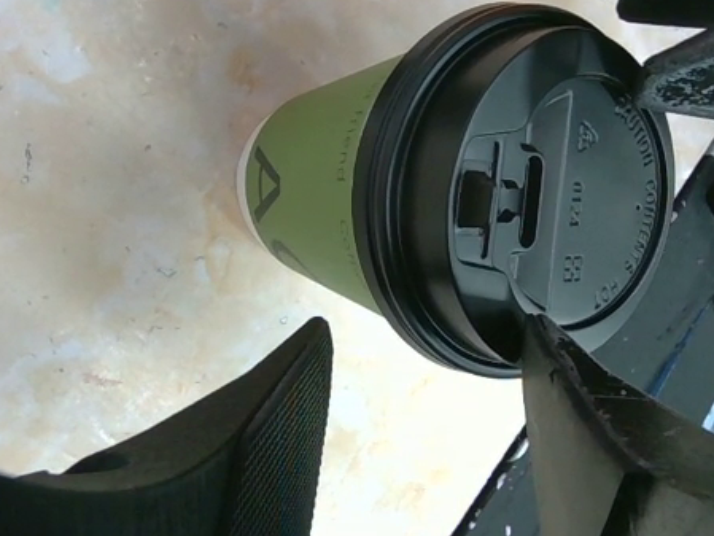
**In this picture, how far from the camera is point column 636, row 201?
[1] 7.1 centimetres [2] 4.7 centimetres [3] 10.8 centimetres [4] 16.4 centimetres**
[4] 16.4 centimetres

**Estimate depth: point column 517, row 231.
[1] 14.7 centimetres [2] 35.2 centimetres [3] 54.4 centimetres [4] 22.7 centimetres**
[1] 14.7 centimetres

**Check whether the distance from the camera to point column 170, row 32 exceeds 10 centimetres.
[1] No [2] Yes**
[2] Yes

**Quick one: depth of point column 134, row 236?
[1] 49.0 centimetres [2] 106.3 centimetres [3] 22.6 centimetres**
[3] 22.6 centimetres

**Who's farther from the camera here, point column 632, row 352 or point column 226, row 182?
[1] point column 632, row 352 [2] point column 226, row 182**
[1] point column 632, row 352

